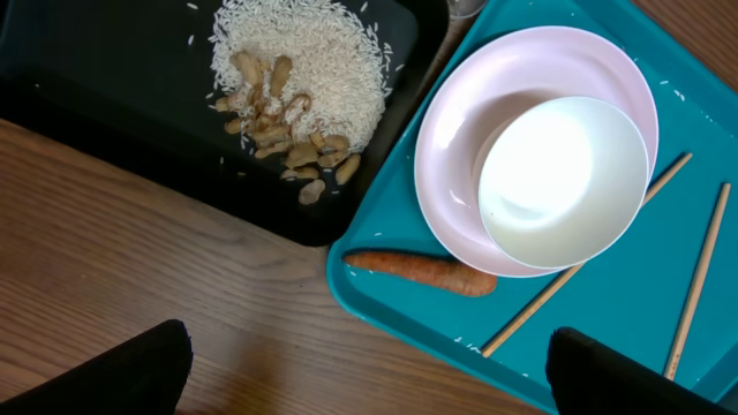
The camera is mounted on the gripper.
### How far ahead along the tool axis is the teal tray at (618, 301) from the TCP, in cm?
Approx. 20.1 centimeters

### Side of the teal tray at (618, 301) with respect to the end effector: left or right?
Right

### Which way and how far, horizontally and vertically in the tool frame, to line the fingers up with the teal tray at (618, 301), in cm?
Right 23.0 centimeters, down 15.6 centimeters

